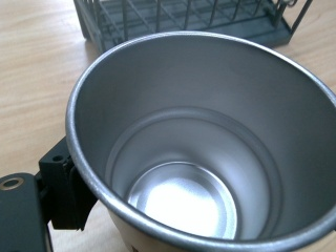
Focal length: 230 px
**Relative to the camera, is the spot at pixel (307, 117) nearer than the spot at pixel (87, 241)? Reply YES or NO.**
YES

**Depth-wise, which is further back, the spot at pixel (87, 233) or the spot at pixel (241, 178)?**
the spot at pixel (87, 233)

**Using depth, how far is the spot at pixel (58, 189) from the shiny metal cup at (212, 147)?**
about 0.080 m

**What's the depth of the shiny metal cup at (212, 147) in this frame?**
about 0.124 m

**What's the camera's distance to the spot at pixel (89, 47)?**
about 0.251 m

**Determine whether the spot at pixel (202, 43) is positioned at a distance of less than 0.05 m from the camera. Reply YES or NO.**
NO

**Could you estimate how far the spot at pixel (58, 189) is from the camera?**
about 0.070 m

